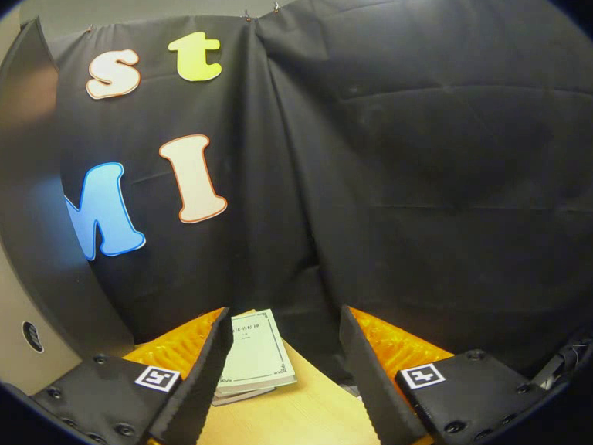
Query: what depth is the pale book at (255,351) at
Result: 45.9 centimetres.
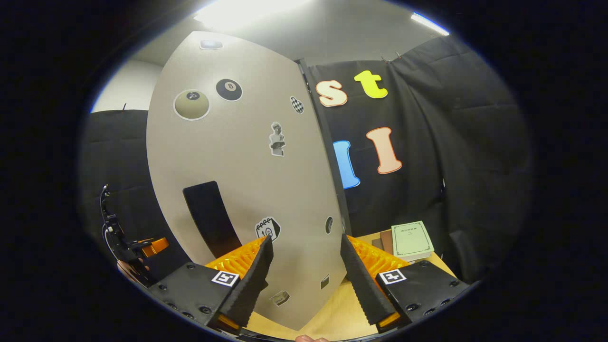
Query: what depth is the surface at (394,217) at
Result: 78.8 centimetres.
